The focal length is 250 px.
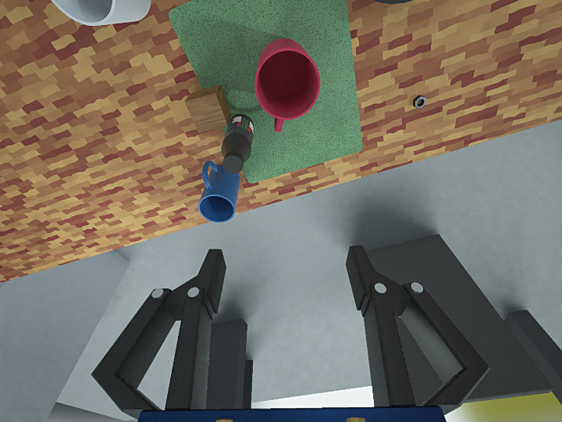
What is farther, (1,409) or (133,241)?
(1,409)

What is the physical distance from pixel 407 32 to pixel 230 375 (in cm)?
223.5

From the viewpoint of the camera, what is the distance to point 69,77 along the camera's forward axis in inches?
16.25

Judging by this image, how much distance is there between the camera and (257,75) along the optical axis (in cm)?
31.8

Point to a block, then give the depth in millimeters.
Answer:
(208, 109), 401 millimeters

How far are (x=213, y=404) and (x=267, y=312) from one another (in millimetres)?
740

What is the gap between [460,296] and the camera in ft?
4.247

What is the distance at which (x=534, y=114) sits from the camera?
0.483 meters

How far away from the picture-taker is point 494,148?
1.227 metres

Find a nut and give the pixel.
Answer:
(417,99)

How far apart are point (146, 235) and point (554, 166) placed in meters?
1.955

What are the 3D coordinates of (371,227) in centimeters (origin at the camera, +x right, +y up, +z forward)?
(57.4, -10.6, 154.9)

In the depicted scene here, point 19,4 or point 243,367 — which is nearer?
point 19,4

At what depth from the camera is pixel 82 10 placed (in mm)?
303

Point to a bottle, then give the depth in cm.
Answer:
(237, 143), 37.3 cm

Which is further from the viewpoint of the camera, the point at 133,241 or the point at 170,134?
the point at 133,241

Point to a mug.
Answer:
[286,81]

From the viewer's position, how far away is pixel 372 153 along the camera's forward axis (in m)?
0.524

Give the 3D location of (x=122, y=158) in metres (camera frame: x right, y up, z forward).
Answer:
(-0.330, 0.109, 0.509)

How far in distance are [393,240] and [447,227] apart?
1.100 feet

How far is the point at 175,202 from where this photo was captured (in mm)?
588
